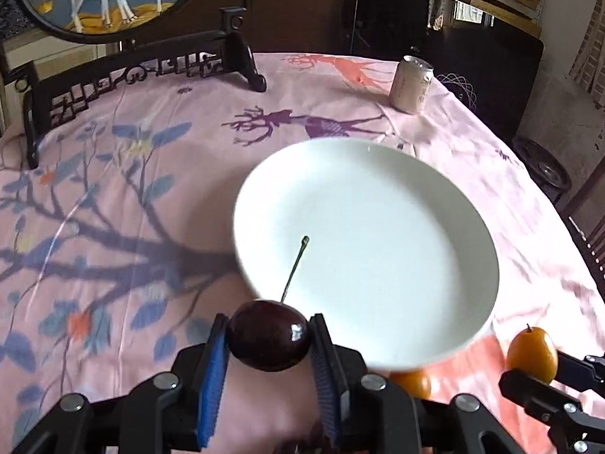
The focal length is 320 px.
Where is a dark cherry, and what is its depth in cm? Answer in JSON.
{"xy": [270, 342], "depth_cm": 10.6}
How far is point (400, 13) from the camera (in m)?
2.03
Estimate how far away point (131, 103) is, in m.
0.44
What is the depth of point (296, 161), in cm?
32.1
